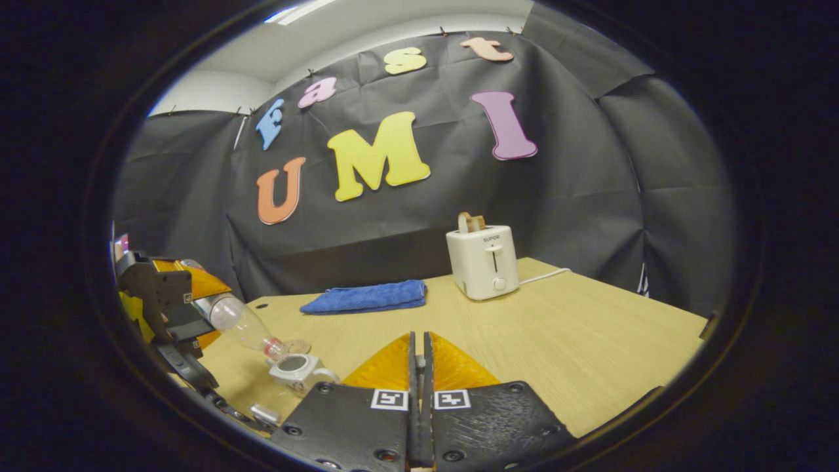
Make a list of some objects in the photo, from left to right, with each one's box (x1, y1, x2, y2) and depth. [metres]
- orange letter U: [256, 157, 305, 225]; 0.763 m
- white mug: [269, 354, 340, 397]; 0.144 m
- blue towel: [300, 280, 426, 315]; 0.480 m
- yellow letter M: [327, 111, 431, 201]; 0.653 m
- white toaster: [446, 226, 519, 300]; 0.406 m
- purple letter I: [471, 91, 537, 160]; 0.544 m

